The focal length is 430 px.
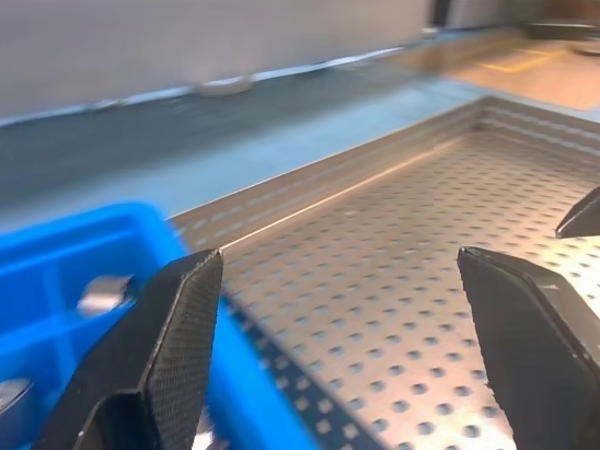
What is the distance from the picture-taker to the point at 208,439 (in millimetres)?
152

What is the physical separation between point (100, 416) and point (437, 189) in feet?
1.181

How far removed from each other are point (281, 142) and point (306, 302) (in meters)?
0.240

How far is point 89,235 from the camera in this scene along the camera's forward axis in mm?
240

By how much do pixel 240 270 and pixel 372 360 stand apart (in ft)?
0.358

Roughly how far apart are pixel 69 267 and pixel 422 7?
793 millimetres

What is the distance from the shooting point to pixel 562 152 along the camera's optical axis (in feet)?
1.429

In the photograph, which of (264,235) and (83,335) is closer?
(83,335)

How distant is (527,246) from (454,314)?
3.89 inches

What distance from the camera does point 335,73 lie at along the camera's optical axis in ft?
2.260

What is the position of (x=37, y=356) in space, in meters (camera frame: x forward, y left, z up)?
(0.194, 0.122, -0.061)

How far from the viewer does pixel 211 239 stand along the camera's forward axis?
0.305 metres

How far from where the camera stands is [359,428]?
0.631 feet

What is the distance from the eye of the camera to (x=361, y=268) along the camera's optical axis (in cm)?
29.2

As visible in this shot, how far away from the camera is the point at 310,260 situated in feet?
0.984

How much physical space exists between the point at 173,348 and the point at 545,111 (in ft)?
1.569

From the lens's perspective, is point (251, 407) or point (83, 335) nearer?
point (251, 407)

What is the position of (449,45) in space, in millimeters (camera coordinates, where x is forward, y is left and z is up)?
(833, -291, 351)

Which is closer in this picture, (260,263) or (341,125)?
(260,263)

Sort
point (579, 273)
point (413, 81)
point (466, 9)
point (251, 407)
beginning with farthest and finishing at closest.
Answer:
point (466, 9), point (413, 81), point (579, 273), point (251, 407)

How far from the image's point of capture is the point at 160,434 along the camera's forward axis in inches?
2.50

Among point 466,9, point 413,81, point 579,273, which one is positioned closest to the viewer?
point 579,273

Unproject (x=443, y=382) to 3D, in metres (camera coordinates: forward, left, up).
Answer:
(0.216, -0.072, -0.080)
